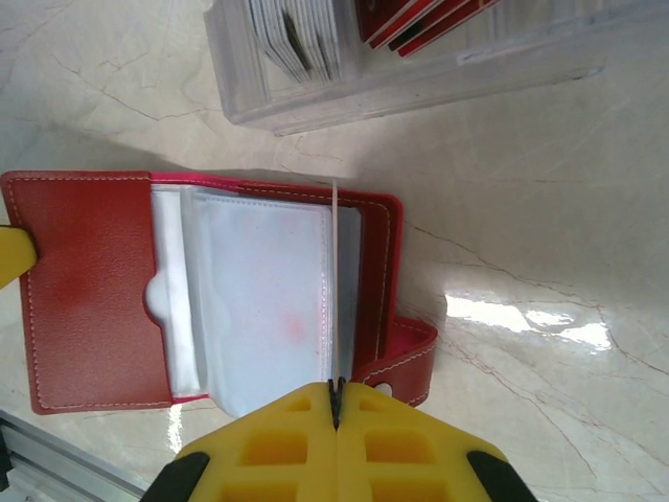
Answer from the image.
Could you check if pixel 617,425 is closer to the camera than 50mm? nope
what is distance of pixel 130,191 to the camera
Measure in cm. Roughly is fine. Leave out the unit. 16
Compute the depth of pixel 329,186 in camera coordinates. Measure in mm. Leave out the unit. 136
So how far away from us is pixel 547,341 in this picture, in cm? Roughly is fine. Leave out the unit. 12
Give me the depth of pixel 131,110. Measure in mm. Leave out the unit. 163
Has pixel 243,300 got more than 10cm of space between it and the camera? yep
